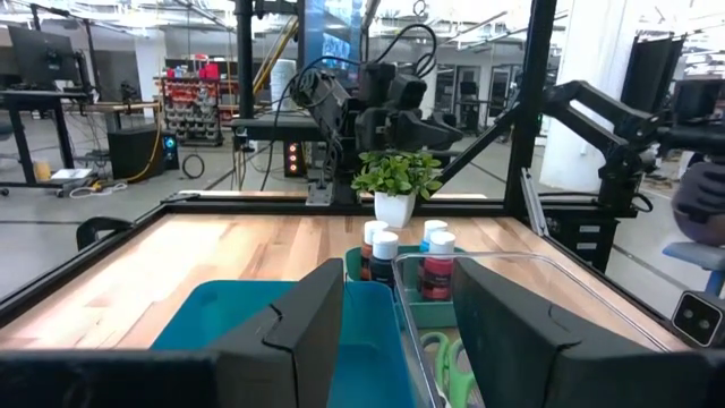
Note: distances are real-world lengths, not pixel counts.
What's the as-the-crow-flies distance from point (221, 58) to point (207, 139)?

The distance is about 1151 millimeters.

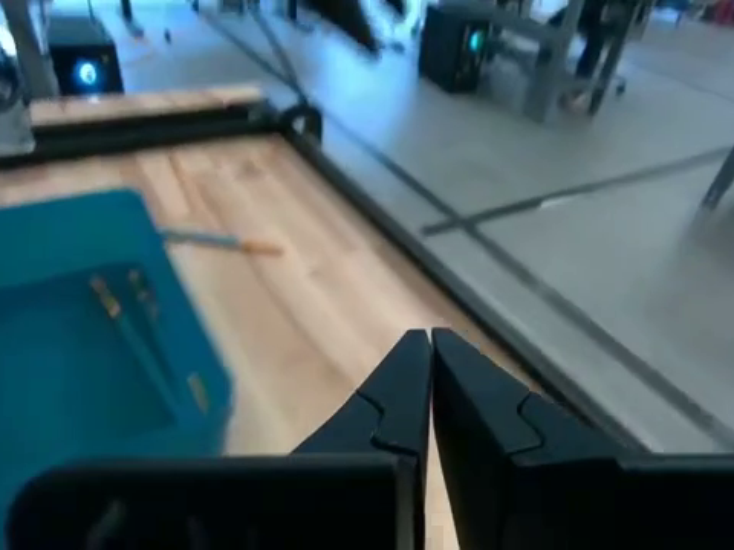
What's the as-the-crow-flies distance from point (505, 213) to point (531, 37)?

The distance is about 1441 millimeters.

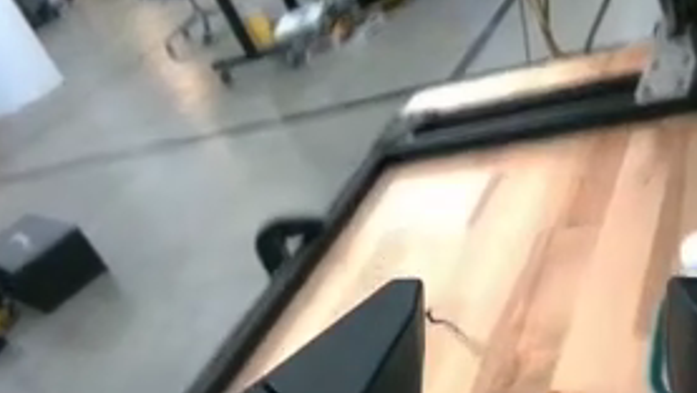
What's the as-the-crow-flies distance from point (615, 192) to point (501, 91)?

The distance is about 296 millimeters.

